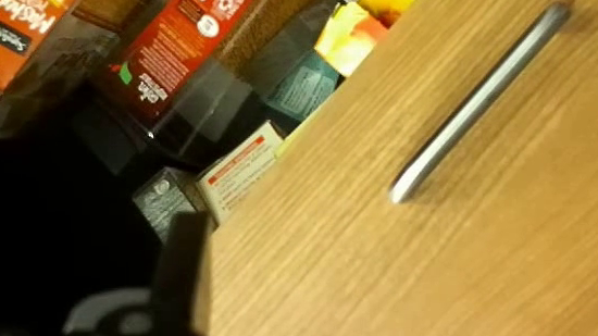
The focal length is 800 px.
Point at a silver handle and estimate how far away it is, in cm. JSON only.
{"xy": [546, 27], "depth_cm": 29.6}
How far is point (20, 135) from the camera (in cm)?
55.5
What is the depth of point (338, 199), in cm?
33.8
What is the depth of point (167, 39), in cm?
53.9
